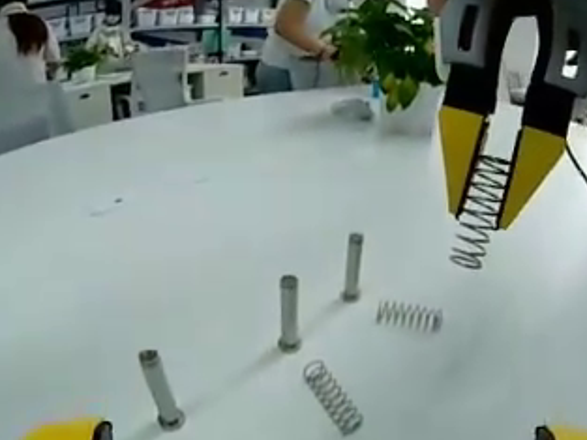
> Please identify which of the point at <494, 176> and the point at <190, 410> is nearest the camera.
The point at <494, 176>
> distance camera the point at <194, 381>
Measure in cm.
24.1cm
> does the point at <383, 437> exceed 10cm in distance from the camera
Yes
> dist the point at <194, 381> to the point at <432, 399>, in cm?
15.7cm
> Camera distance of the point at <569, 197>, in cm?
56.2cm
> Depth estimate for the point at <432, 399>, please. Measure in cm.
22.4cm
> Along the viewing direction, how far away is the point at <169, 34>, in cm?
450.9cm
